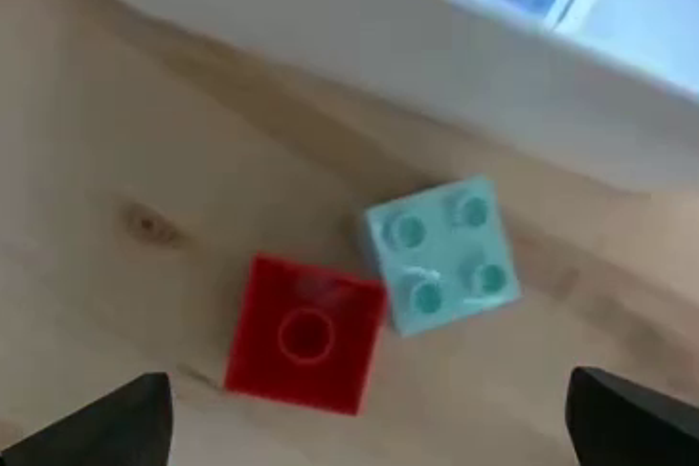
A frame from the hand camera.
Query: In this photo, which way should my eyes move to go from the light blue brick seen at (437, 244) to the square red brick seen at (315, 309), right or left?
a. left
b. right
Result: a. left
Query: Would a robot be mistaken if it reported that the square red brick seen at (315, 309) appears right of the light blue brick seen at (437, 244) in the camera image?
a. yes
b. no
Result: a. yes
